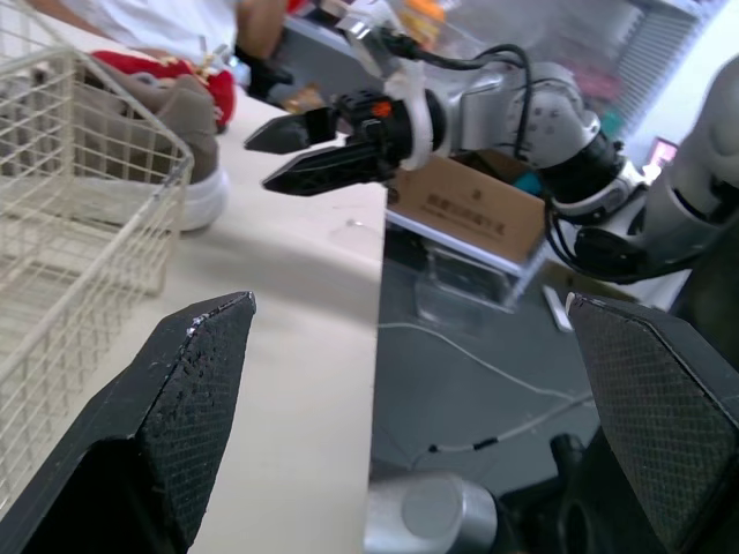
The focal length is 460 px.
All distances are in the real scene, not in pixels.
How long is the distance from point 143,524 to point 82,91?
0.26 m

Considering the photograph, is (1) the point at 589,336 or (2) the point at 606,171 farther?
(2) the point at 606,171

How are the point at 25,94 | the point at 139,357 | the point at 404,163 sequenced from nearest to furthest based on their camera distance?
the point at 139,357 → the point at 25,94 → the point at 404,163

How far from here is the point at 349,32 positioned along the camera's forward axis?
0.29m

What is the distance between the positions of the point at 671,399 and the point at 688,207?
32.5cm

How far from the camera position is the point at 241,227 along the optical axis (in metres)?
0.41

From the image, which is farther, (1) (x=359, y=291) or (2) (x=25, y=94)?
(1) (x=359, y=291)

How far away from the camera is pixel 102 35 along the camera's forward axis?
81.9 centimetres

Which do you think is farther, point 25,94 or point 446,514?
point 446,514

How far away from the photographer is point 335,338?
0.35m

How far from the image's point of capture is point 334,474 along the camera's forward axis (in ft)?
0.87

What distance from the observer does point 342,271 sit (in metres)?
0.42

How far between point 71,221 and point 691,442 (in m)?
0.35

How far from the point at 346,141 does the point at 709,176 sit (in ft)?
0.82

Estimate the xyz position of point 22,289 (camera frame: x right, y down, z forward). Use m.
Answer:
(-0.216, 0.009, 0.281)

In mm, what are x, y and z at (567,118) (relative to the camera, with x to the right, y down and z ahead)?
(148, -117, 338)

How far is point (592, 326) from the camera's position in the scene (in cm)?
9.3

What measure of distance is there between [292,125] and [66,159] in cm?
15.8

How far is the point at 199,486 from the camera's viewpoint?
2.78 inches

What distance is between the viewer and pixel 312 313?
36.4 cm

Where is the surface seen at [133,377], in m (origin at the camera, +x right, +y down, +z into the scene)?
(-0.033, 0.015, 0.064)

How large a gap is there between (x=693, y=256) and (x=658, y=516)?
0.34 m

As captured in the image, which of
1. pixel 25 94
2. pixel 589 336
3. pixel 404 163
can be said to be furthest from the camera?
pixel 404 163
